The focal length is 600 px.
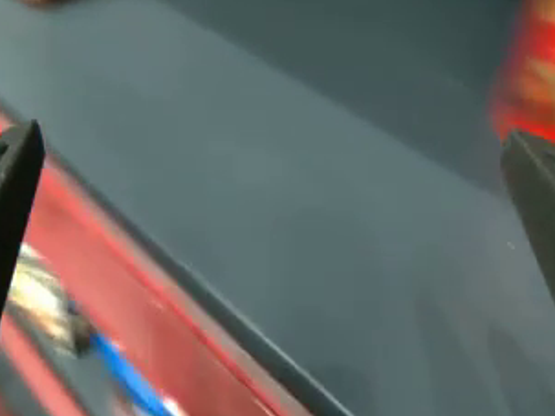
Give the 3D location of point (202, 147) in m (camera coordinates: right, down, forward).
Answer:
(-0.037, -0.030, 0.294)

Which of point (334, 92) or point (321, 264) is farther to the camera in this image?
point (334, 92)

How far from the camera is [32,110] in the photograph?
1.001ft

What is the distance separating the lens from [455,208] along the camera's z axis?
0.277 m

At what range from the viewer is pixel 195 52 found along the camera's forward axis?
347 mm

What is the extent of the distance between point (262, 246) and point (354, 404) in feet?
0.243

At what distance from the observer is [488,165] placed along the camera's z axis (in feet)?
0.971

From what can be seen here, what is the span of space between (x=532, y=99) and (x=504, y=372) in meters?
0.129

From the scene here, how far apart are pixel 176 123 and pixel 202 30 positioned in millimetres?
89

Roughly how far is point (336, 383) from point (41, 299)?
1.521 ft

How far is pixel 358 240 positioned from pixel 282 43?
15.3cm

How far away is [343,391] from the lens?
219 mm

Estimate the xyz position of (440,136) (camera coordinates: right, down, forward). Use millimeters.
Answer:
(83, -37, 309)

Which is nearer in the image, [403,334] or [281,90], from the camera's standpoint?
[403,334]

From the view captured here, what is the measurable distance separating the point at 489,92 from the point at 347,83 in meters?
0.079

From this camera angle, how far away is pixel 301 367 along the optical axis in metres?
0.223

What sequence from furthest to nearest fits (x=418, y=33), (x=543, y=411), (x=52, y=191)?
(x=418, y=33), (x=52, y=191), (x=543, y=411)

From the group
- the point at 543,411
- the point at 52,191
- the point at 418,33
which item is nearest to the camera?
the point at 543,411

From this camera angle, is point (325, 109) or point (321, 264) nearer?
point (321, 264)

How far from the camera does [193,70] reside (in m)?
0.335

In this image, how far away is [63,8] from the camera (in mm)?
372

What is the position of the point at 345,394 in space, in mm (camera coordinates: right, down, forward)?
(24, 65, 218)

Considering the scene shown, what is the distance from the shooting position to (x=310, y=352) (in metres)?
0.227
